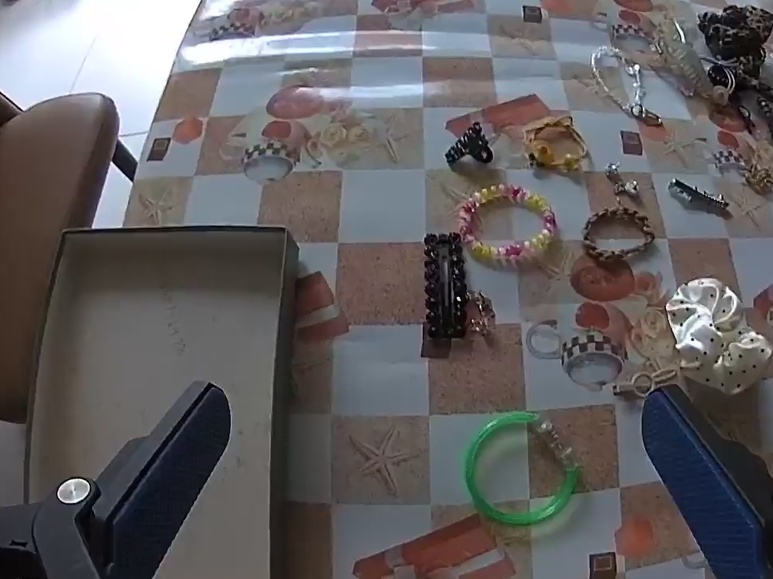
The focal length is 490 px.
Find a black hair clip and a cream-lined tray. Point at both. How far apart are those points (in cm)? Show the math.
Black hair clip: at (443, 248), depth ≈ 35.8 cm
Cream-lined tray: at (149, 313), depth ≈ 32.6 cm
Gap in the image plane ≈ 22.6 cm
Depth gap = 35.8 - 32.6 = 3.2 cm
Distance = sqrt(gap in the image plane^2 + depth gap^2) = sqrt(22.6^2 + 3.2^2) = 22.8 cm
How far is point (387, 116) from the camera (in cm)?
40.8
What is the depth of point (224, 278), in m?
0.338
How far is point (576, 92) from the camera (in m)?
0.427
